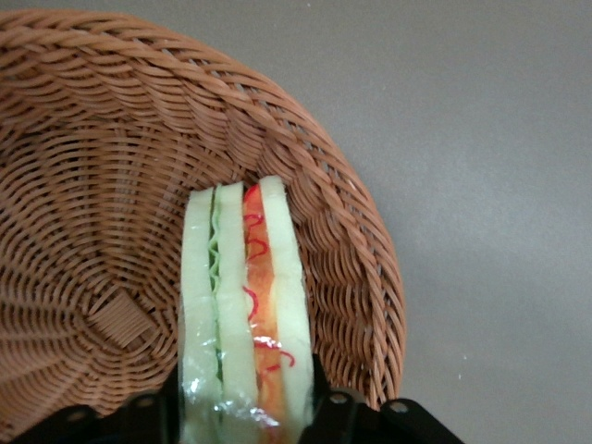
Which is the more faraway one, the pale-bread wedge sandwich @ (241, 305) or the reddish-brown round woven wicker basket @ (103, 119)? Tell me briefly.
The reddish-brown round woven wicker basket, it's more distant.
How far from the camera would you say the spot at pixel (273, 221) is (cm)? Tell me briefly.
The camera is 15.8 cm from the spot at pixel (273, 221).
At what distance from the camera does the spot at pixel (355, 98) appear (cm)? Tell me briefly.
Looks like 20.7 cm.
